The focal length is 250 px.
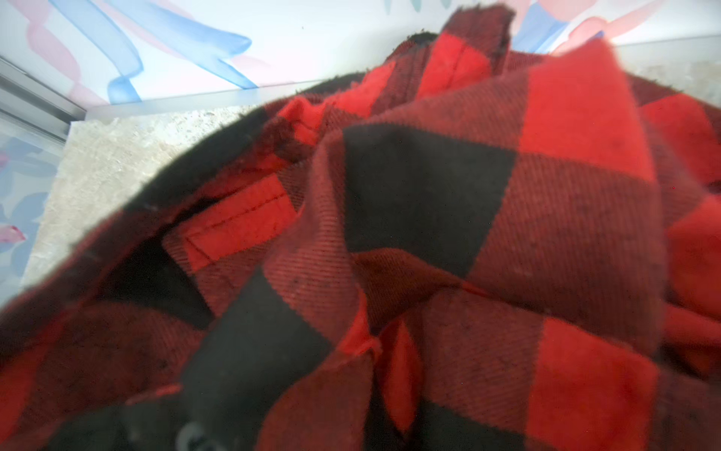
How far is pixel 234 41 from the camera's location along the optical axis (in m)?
0.169

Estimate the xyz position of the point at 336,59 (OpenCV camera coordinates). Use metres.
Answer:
(-0.013, -0.111, 0.176)

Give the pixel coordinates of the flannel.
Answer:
[429, 195]

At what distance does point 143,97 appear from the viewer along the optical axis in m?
0.220

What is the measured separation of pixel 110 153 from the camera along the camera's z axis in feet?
0.628

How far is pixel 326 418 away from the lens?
52 millimetres

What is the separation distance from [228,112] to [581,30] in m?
0.230

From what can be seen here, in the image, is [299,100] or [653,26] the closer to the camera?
[299,100]

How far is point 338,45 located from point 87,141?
20.9cm

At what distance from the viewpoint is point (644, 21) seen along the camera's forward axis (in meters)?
0.145

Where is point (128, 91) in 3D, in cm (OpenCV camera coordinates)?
(-19.4, -11.1, 21.6)

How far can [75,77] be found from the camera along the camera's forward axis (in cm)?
20.5

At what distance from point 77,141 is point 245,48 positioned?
15.6 centimetres

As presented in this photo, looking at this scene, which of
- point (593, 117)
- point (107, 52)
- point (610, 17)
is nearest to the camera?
point (593, 117)

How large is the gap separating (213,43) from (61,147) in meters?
0.196

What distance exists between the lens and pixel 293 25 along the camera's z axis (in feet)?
0.516

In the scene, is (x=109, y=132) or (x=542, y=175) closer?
(x=542, y=175)

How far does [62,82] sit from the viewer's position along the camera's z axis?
21.0 cm
